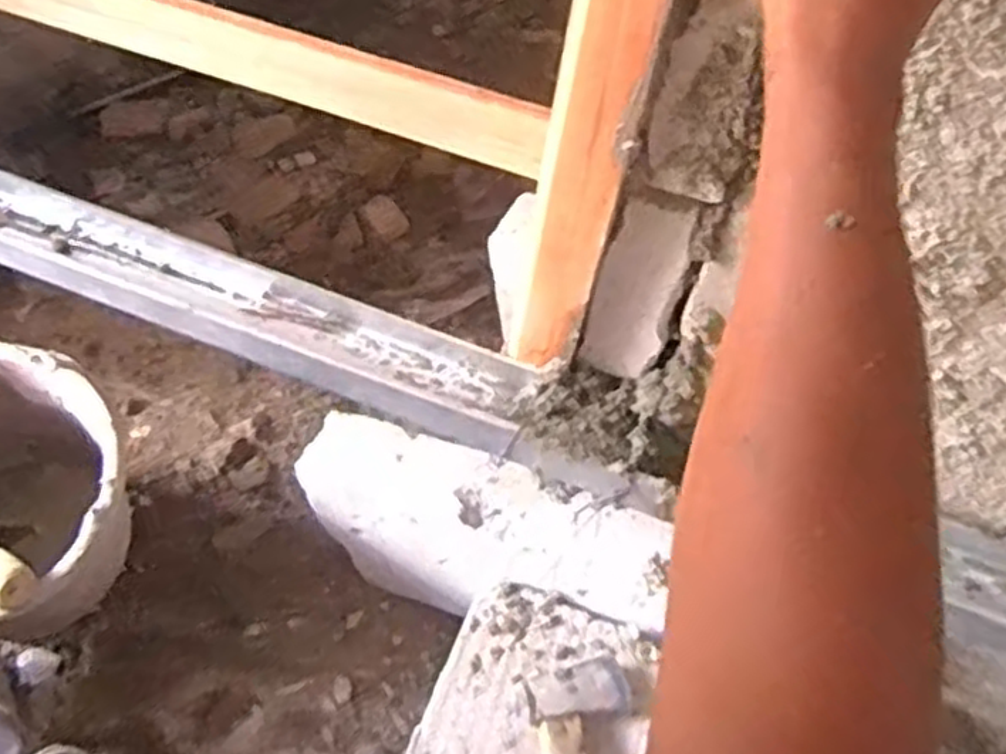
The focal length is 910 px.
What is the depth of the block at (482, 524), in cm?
87.7
